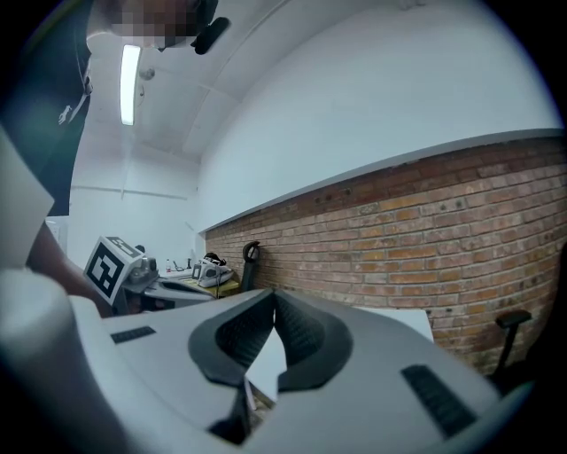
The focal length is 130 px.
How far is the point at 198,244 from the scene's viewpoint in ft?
6.999

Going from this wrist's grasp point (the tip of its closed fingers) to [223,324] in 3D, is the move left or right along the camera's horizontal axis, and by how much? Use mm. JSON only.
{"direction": "left", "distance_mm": 24}

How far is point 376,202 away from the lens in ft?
1.887

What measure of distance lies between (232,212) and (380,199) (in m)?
1.169

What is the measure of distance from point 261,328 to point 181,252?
8.309 feet

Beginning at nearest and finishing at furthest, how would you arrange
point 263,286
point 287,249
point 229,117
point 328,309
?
point 328,309 < point 287,249 < point 263,286 < point 229,117

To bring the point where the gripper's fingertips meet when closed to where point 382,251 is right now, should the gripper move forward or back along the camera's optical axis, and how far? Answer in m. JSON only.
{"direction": "forward", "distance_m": 0.439}

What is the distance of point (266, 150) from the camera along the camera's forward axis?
3.102 feet

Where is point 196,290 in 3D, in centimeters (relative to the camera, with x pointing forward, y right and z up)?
(18.9, -14.2, -10.7)

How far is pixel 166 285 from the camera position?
0.587 ft

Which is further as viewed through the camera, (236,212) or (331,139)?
(236,212)

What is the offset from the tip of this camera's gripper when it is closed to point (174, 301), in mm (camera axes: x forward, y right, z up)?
(33, -139, -49)

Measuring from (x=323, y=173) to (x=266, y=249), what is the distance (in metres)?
0.740

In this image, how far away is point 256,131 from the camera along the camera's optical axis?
1.065m

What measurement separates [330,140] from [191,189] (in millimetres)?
2560

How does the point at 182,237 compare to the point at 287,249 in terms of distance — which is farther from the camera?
the point at 182,237

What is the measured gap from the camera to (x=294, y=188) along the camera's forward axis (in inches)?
29.58

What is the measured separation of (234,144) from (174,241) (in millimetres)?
1809

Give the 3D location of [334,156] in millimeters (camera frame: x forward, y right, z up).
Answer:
(592, 261, 342)

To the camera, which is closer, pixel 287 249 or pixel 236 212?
pixel 287 249

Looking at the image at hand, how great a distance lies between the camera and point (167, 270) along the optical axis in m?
1.455

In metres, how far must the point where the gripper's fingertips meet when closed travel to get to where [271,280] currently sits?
1.008

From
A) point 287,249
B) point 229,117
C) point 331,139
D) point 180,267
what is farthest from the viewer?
point 180,267

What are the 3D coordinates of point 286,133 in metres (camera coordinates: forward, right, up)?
(0.813, 0.035, 0.635)

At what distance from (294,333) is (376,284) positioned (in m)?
0.684

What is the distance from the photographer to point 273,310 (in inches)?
4.00

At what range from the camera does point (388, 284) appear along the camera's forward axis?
506 mm
